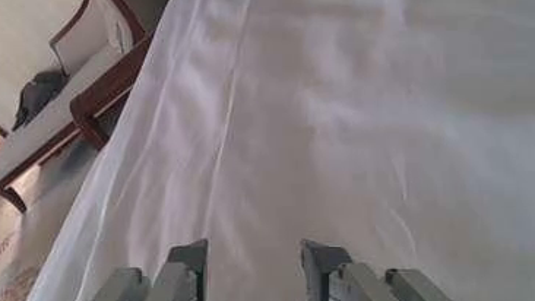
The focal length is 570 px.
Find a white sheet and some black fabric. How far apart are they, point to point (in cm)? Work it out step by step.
White sheet: at (434, 69), depth: about 41.6 cm
Black fabric: at (46, 86), depth: about 372.5 cm
Gap across the image: about 136.1 cm
Depth gap = 372.5 - 41.6 = 330.9 cm
Total distance = sqrt(gap across the image^2 + depth gap^2) = sqrt(136.1^2 + 330.9^2) = 357.8 cm
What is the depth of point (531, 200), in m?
0.30
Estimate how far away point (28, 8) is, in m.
3.77
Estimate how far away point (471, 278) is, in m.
0.29
